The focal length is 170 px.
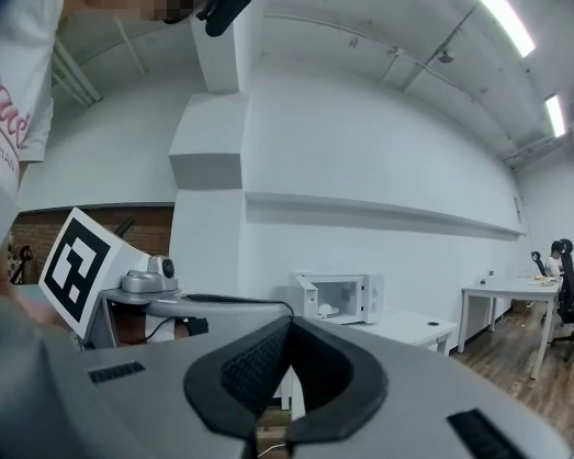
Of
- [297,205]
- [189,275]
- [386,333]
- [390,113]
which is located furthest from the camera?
[390,113]

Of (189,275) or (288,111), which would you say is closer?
(189,275)

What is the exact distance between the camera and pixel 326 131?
1.110 metres

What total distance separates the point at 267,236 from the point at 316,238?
33.1 centimetres

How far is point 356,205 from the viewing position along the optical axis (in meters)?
1.121

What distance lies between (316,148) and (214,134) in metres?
0.649

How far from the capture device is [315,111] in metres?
1.141

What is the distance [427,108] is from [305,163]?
2022 millimetres

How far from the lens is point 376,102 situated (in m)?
1.275

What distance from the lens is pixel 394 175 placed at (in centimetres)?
110.9

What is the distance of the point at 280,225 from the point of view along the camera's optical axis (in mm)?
1100

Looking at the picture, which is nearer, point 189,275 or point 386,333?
point 386,333

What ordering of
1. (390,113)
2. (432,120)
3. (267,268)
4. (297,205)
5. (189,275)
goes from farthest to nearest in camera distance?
(432,120), (390,113), (297,205), (267,268), (189,275)

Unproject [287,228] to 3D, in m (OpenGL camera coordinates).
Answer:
(0.000, 0.004, -1.100)

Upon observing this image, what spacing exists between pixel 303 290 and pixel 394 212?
1214 millimetres

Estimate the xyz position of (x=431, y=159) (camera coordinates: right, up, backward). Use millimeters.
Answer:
(1389, 697, -1221)

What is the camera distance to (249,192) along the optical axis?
38.04 inches

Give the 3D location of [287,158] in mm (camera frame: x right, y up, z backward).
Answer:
(-3, 456, -1026)

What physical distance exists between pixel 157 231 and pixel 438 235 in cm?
236.7

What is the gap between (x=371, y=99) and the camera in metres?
1.274

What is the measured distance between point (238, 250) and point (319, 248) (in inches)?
21.03

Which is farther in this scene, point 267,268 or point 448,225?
point 448,225

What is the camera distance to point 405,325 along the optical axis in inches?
24.37
